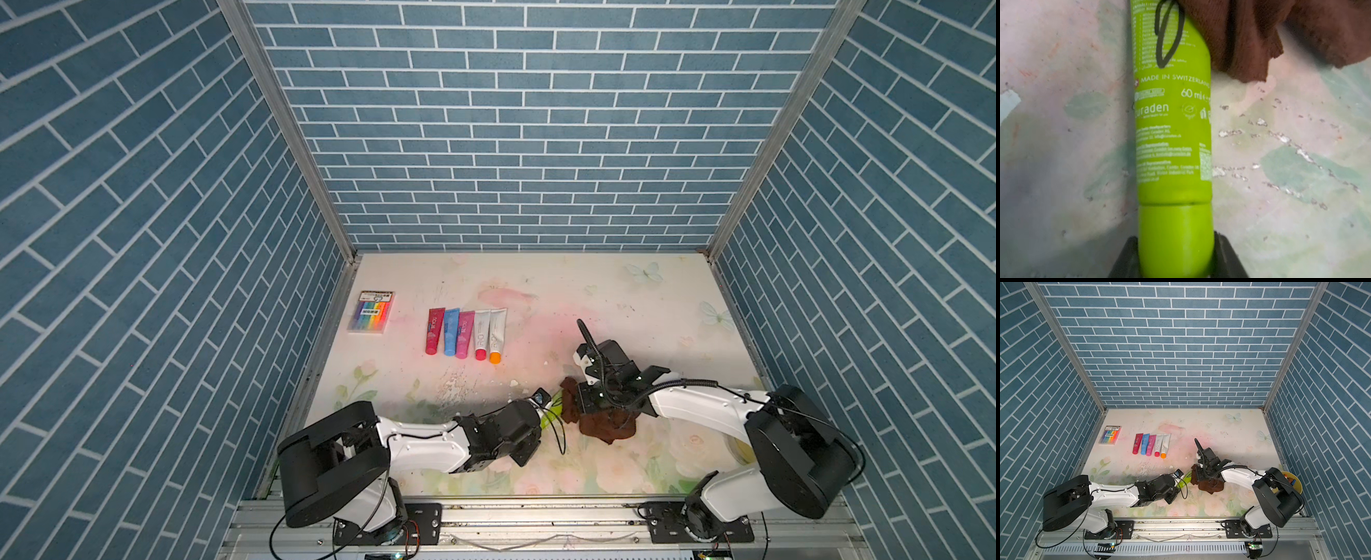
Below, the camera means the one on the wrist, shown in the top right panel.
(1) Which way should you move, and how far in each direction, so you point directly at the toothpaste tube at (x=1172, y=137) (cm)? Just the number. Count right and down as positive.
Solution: (-0.1, -3.9)
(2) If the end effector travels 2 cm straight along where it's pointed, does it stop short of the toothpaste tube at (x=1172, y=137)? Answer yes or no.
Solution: No
